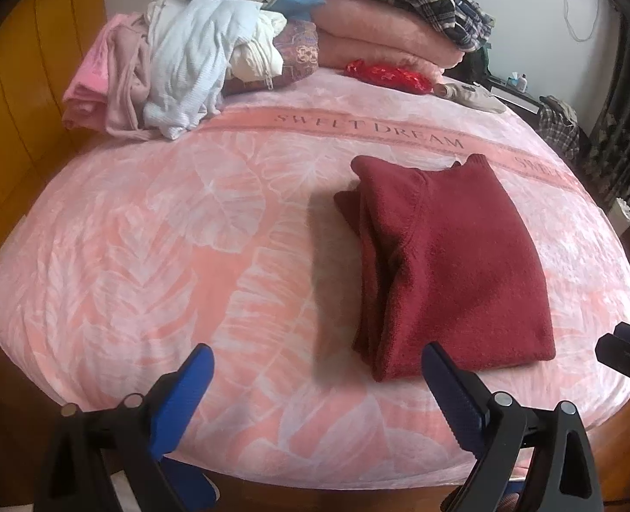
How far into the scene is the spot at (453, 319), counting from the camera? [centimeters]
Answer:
20.9 centimeters
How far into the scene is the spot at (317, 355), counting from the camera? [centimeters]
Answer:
23.8 centimeters
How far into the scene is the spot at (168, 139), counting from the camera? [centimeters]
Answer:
51.6 centimeters
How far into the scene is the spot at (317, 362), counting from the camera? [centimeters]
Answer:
23.4 centimeters
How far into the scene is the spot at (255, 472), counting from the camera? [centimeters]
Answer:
17.2 centimeters
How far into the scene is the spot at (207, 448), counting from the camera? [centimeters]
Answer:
17.9 centimeters
